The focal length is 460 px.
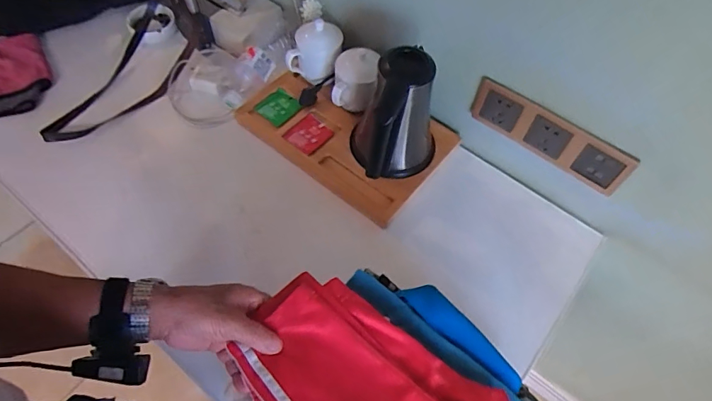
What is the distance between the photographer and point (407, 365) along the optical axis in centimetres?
51.0

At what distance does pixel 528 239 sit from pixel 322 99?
45.0 cm

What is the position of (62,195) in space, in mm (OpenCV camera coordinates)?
(-510, -9, 793)

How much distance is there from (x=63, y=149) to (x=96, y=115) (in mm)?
88

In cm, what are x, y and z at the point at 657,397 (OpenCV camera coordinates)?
(67.9, 44.5, 103.0)

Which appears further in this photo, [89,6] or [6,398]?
[89,6]

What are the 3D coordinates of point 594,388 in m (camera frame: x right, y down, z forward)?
(0.583, 0.460, 1.118)

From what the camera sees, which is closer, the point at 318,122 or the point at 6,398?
the point at 6,398

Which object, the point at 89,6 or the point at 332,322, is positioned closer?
the point at 332,322

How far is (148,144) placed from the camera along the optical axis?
2.755ft

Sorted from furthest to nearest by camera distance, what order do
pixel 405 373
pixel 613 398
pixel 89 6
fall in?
pixel 613 398 > pixel 89 6 > pixel 405 373

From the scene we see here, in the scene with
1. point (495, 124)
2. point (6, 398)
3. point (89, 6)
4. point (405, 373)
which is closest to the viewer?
point (6, 398)

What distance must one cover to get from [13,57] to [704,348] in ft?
4.763

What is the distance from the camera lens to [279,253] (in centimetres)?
77.8

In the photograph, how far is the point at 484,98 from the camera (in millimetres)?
756

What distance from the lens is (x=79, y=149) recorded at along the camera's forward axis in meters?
0.824

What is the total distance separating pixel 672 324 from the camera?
880mm

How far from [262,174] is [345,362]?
0.425 metres

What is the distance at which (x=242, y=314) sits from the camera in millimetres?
503

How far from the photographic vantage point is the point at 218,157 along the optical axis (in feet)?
2.759

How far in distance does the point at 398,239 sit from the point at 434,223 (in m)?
0.070

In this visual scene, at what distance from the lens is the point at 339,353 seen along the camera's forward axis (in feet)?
1.668

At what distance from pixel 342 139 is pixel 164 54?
0.415 meters
